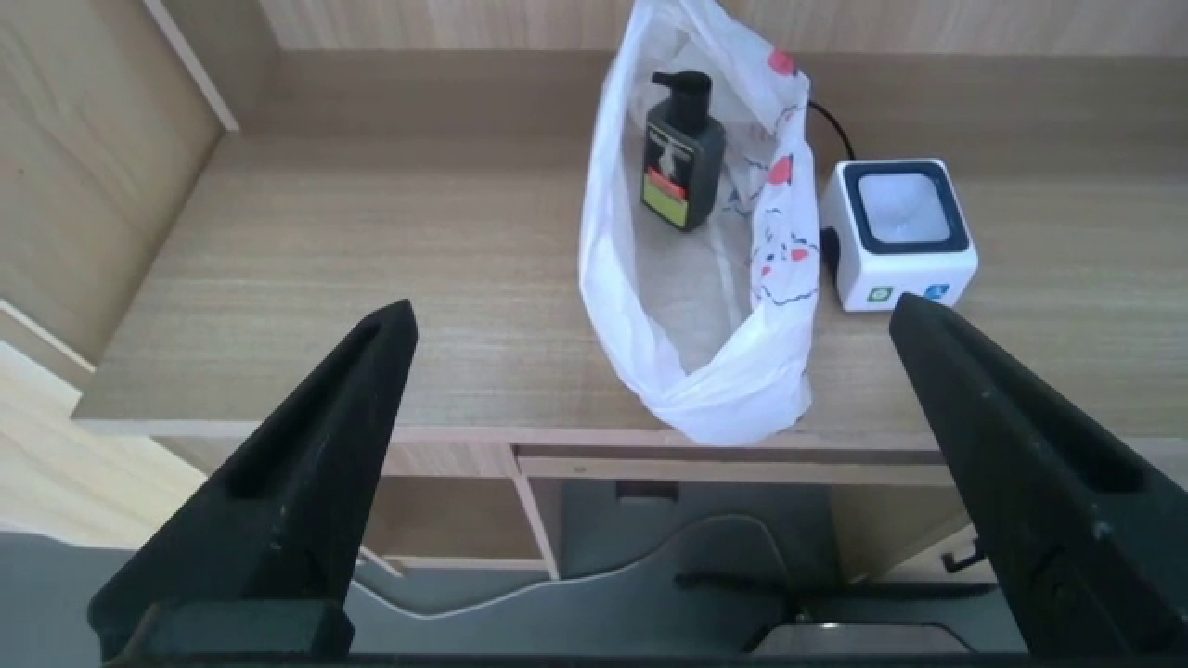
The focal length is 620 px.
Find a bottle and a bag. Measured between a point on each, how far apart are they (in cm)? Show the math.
Bottle: at (687, 136), depth ≈ 46.0 cm
Bag: at (698, 297), depth ≈ 49.6 cm
Offset across the image ≈ 12.0 cm
Depth offset = 49.6 - 46.0 = 3.6 cm
Distance = √(offset across the image² + depth offset²) = √(12.0² + 3.6²) = 12.5 cm
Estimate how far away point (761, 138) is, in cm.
52.1
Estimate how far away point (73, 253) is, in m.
0.470
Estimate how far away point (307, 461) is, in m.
0.088
